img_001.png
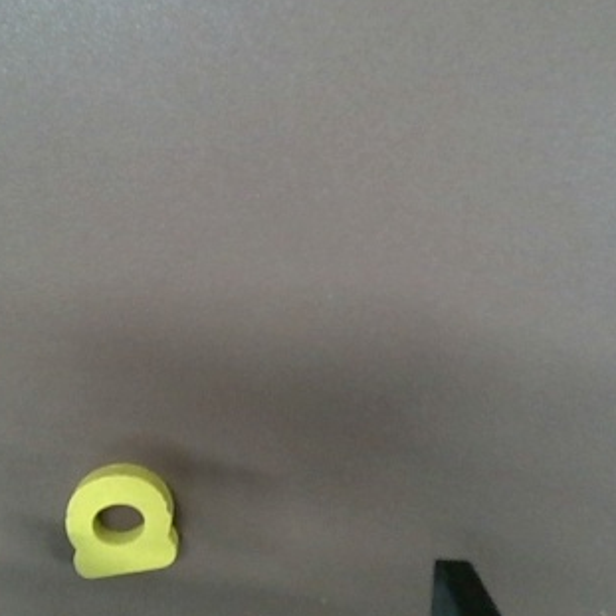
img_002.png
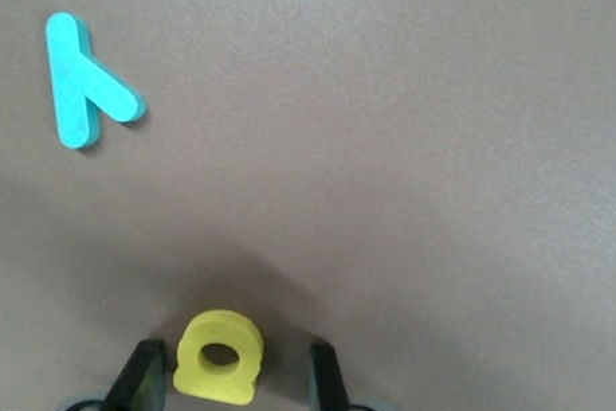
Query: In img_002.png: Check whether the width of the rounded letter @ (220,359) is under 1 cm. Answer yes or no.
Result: No
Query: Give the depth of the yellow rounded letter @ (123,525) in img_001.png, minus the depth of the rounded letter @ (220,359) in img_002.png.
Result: 3.1 cm
